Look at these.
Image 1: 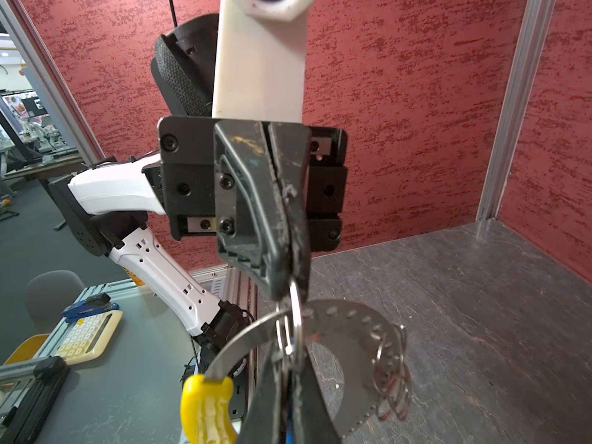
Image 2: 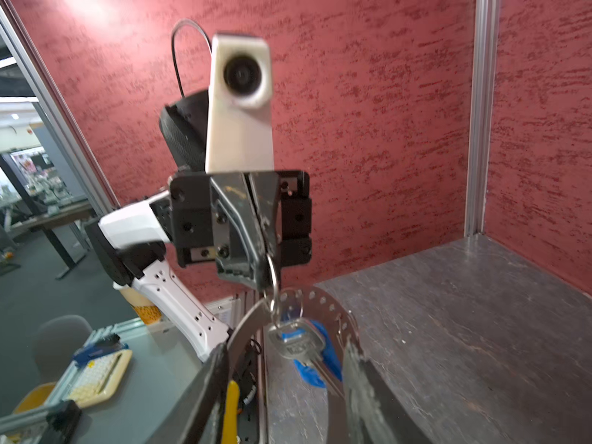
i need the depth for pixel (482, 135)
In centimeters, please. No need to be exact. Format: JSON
{"answer_cm": 72}
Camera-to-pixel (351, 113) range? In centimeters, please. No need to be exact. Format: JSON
{"answer_cm": 66}
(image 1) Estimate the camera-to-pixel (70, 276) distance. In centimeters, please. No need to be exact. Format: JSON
{"answer_cm": 86}
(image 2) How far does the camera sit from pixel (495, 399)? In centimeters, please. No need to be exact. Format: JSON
{"answer_cm": 45}
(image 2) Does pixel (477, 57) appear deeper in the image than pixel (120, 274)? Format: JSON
{"answer": true}
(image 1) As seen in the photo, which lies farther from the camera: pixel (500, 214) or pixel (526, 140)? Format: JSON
{"answer": "pixel (500, 214)"}
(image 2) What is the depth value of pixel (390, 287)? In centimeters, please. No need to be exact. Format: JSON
{"answer_cm": 71}
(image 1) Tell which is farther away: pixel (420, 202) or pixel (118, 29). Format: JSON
{"answer": "pixel (420, 202)"}
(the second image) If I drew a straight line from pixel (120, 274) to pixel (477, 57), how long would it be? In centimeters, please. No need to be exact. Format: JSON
{"answer_cm": 92}
